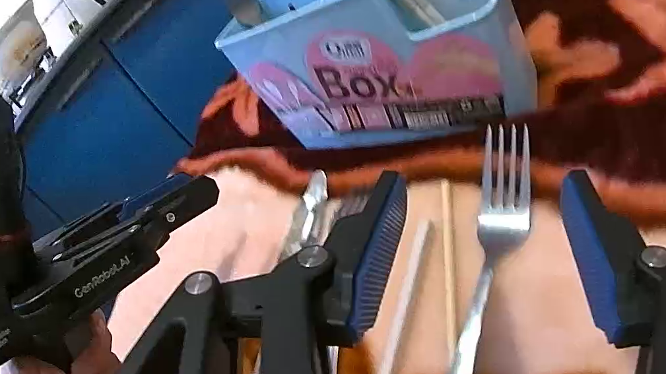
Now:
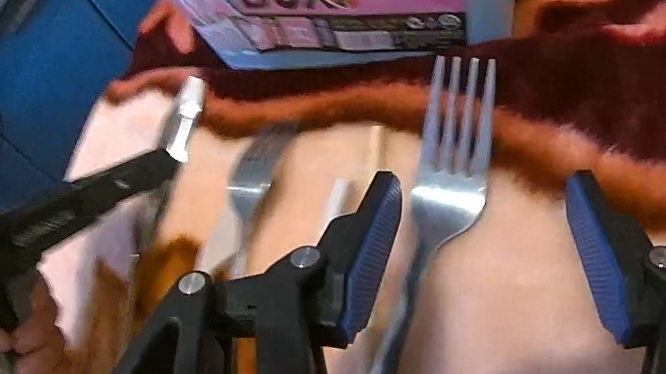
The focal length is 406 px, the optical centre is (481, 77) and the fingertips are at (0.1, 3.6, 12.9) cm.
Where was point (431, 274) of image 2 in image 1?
[494, 277]
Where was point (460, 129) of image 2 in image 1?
[508, 177]
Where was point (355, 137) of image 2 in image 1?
[428, 191]
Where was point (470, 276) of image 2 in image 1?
[523, 275]
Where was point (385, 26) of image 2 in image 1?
[443, 108]
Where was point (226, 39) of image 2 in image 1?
[306, 123]
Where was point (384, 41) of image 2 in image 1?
[442, 119]
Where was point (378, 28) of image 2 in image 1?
[438, 109]
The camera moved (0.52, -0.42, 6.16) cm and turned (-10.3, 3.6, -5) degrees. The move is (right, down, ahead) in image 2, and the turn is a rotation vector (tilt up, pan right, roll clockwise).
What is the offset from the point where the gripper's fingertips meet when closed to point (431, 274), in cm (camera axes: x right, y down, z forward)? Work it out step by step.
Match in image 1: (494, 277)
Lens distortion: too large to triangulate
Estimated depth: about 11.8 cm
Right of the camera: about -1.6 cm
Down from the camera: about 6.3 cm
Offset = (right, down, depth) - fingertips = (-1.6, 6.3, 11.8) - (0.1, 3.6, 12.9) = (-1.7, 2.7, -1.1) cm
Between the fingers? no
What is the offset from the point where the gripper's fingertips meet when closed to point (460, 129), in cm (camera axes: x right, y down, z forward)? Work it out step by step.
Match in image 1: (508, 177)
Lens distortion: too large to triangulate
Estimated depth: about 14.3 cm
Right of the camera = (x - centre x) * depth / focal length = (460 - 481) * 14.3 / 406 = -0.7 cm
Down from the camera = (y - centre y) * depth / focal length = (129 - 77) * 14.3 / 406 = 1.8 cm
Offset = (right, down, depth) - fingertips = (-0.7, 1.8, 14.3) - (0.1, 3.6, 12.9) = (-0.8, -1.8, 1.4) cm
Between the fingers? no
